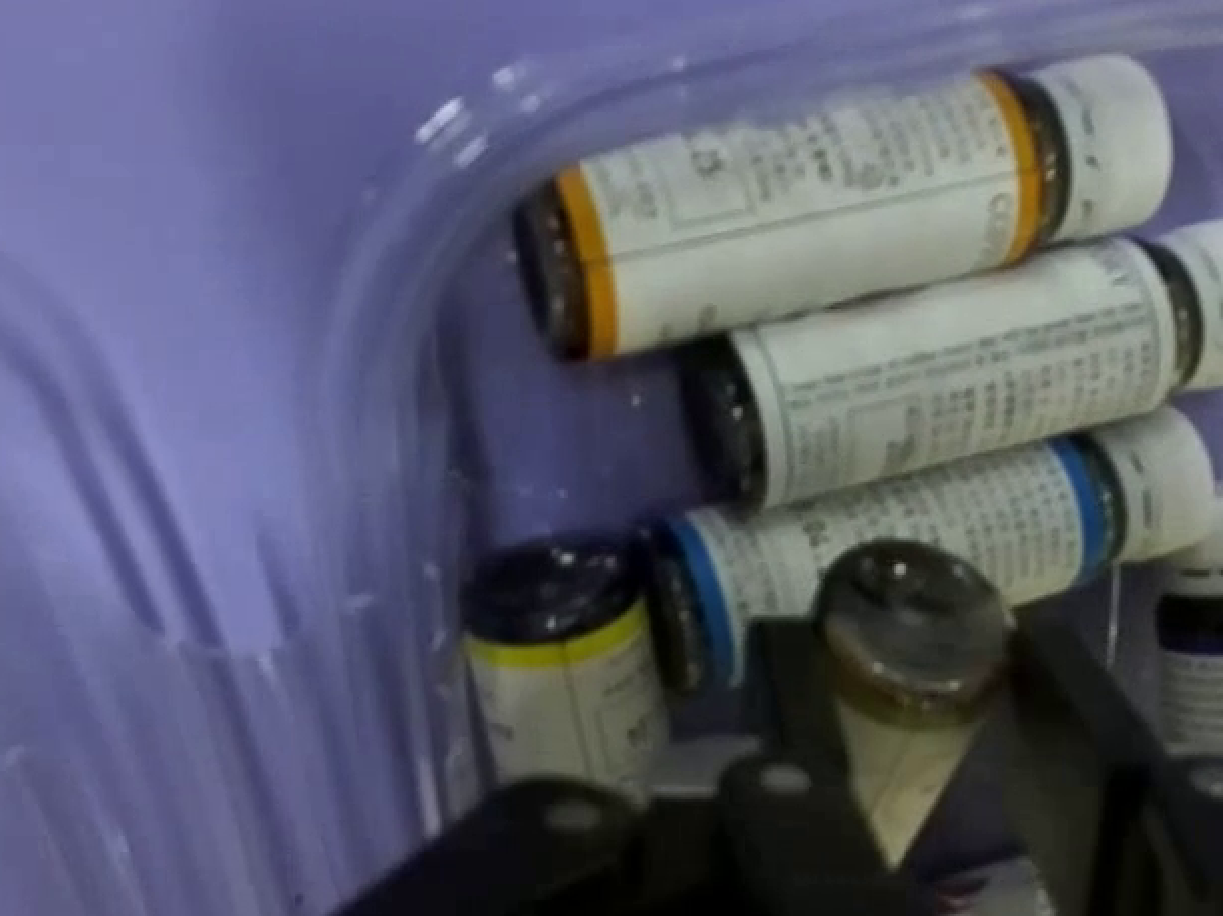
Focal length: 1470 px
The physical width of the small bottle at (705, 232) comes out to 2.2 centimetres.
